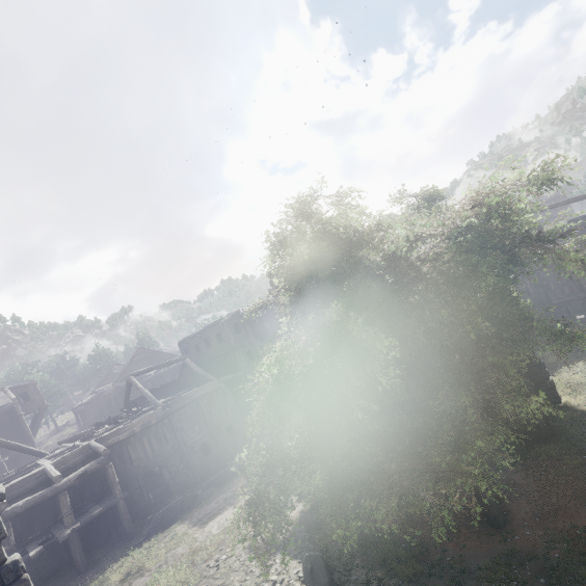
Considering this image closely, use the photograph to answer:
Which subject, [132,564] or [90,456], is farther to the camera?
[90,456]

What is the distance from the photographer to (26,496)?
61.3 feet

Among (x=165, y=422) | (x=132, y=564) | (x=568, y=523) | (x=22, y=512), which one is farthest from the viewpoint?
(x=165, y=422)

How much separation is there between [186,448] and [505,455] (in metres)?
22.3

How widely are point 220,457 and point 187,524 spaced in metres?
7.79

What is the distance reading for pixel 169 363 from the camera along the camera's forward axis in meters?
30.2

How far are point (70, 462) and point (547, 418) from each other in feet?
81.1

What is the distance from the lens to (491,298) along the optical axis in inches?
307

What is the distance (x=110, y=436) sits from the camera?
21.9 meters

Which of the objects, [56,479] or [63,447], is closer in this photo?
[56,479]

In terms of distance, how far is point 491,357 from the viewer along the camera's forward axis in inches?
302

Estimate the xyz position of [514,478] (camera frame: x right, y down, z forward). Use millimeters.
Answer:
(7893, 6606, 11699)

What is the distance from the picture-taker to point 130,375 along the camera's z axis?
28100 millimetres

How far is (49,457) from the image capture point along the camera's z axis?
23419mm

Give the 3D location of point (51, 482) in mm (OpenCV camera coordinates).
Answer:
(-13474, 10620, 19342)

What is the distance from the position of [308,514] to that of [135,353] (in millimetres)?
34328

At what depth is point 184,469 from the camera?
2380 centimetres

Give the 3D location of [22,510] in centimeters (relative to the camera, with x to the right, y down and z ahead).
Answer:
(-1302, 1051, 1676)

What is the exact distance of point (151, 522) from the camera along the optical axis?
20276 mm

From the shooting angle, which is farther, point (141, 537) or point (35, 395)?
point (35, 395)

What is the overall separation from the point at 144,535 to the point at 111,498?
2922 millimetres

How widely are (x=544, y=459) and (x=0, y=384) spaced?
7653 centimetres

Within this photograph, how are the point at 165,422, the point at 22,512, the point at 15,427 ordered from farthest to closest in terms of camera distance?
the point at 15,427 > the point at 165,422 > the point at 22,512
